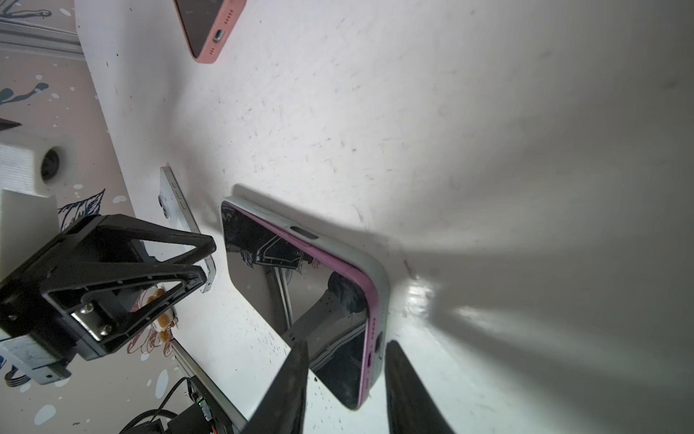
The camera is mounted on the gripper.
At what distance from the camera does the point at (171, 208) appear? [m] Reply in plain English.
The point at (171, 208) lies at roughly 0.307 metres from the camera.
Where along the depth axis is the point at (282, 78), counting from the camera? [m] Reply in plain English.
The distance between the lens and the point at (282, 78) is 0.121 metres.
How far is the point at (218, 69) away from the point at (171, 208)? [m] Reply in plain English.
The point at (218, 69) and the point at (171, 208) sit about 0.213 metres from each other.
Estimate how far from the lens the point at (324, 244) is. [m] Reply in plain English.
The range from the camera to the point at (324, 244) is 0.118 metres.
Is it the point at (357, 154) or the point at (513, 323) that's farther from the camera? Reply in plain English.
Measured from the camera, the farther of the point at (357, 154) and the point at (513, 323) is the point at (357, 154).
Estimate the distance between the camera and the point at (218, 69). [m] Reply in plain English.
From the viewpoint of this photo, the point at (218, 69) is 0.163 metres away.
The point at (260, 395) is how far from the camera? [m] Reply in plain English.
Seen from the camera, the point at (260, 395) lies at a depth of 0.268 metres.
